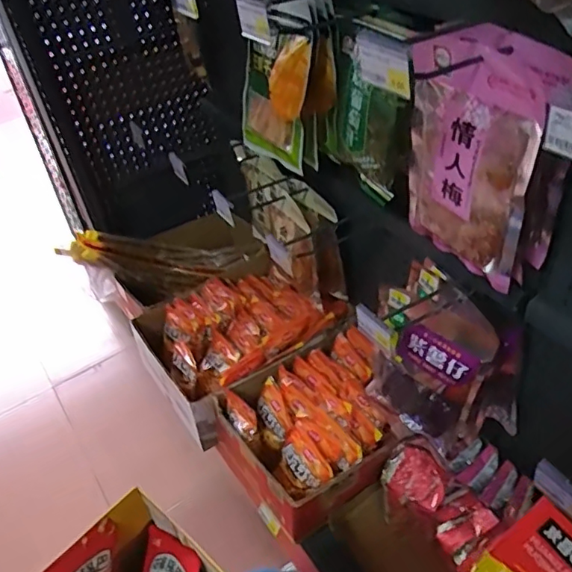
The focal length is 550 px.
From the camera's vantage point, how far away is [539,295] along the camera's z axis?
66.8 cm

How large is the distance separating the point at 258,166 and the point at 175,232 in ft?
1.179

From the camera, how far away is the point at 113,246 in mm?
1218

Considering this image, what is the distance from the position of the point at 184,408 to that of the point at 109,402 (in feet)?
1.452

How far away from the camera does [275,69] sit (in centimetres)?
77.6

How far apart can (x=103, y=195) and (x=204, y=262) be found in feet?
0.912

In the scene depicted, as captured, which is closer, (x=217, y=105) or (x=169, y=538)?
(x=169, y=538)

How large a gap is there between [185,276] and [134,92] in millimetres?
425

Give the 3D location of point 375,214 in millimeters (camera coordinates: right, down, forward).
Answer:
(132, -106, 812)

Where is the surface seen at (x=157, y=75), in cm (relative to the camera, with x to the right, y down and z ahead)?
(-27.5, -44.9, 116.9)

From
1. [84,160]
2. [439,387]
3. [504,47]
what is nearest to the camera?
[504,47]

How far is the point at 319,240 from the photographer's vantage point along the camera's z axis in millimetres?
882

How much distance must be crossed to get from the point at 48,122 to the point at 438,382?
0.955 metres

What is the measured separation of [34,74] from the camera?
104.6 cm

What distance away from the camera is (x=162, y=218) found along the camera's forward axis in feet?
4.477

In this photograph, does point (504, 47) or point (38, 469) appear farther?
point (38, 469)

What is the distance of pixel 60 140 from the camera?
1.161m

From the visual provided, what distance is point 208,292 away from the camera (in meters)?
1.135

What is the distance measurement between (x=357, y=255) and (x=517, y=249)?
0.376 metres

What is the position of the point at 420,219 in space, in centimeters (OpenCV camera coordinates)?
(16.6, -8.2, 67.4)

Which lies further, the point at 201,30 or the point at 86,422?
the point at 86,422

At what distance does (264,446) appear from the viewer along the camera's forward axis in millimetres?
949

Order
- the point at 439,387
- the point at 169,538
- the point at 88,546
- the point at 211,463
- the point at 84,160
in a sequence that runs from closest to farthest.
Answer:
the point at 439,387 → the point at 88,546 → the point at 169,538 → the point at 84,160 → the point at 211,463
